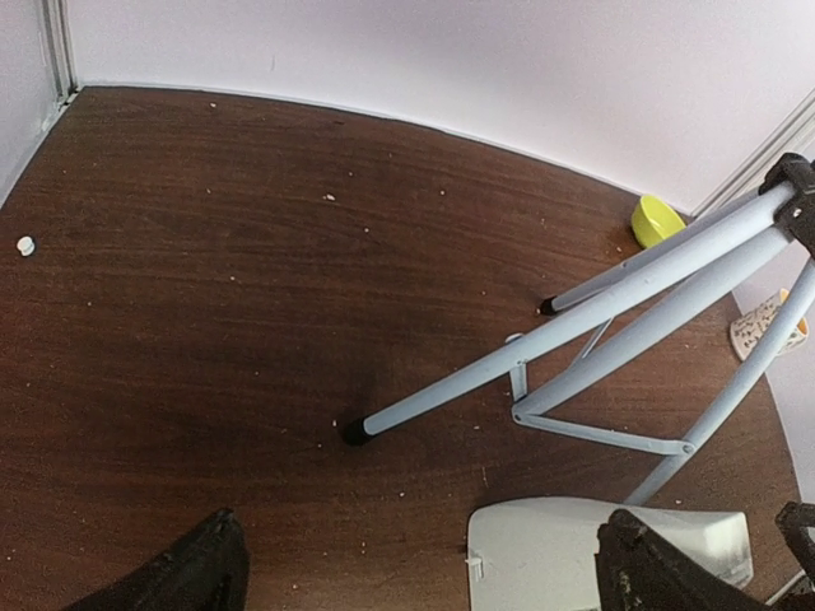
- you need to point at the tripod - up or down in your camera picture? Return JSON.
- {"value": "up"}
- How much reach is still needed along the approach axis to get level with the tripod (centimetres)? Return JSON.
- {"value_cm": 9.0}
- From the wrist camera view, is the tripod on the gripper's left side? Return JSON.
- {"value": false}
